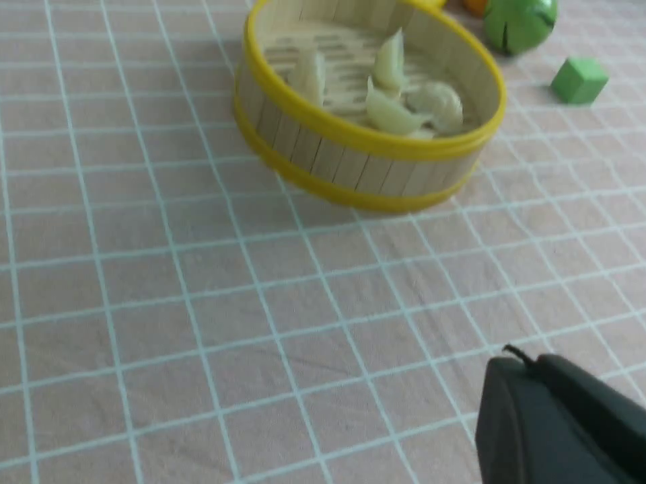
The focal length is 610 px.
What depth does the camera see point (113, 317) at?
357 millimetres.
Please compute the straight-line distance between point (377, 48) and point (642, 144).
335 millimetres.
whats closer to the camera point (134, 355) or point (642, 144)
Point (134, 355).
